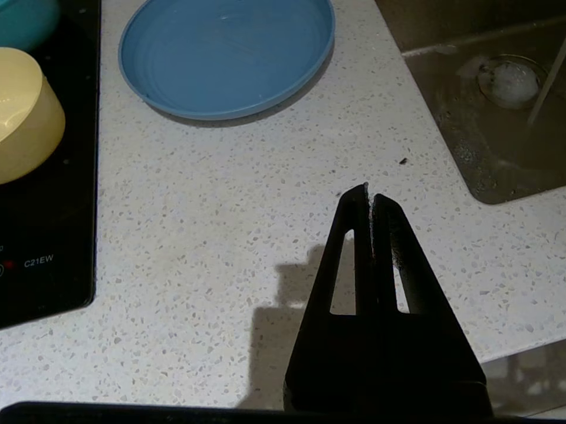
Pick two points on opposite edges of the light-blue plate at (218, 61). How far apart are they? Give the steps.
Physical span ≈ 19.1 cm
Endpoints: (118, 61), (327, 61)
Span in pixels = 327 - 118 = 209 px
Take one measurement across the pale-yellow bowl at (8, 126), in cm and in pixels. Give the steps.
Physical span ≈ 11.2 cm
Endpoints: (8, 47), (8, 182)
Span in pixels = 182 - 47 = 135 px
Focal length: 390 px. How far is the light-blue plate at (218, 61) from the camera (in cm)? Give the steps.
Distance = focal length * physical span / span in pixels = 390 * 19.1 / 209 = 35.6 cm
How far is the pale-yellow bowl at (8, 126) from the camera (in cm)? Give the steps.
Distance = focal length * physical span / span in pixels = 390 * 11.2 / 135 = 32.4 cm
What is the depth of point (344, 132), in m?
0.33
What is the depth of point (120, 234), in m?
0.30
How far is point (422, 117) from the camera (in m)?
0.33
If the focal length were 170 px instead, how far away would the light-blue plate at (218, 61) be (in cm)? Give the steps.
Distance = focal length * physical span / span in pixels = 170 * 19.1 / 209 = 15.5 cm
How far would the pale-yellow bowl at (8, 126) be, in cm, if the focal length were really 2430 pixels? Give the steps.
Distance = focal length * physical span / span in pixels = 2430 * 11.2 / 135 = 201.6 cm
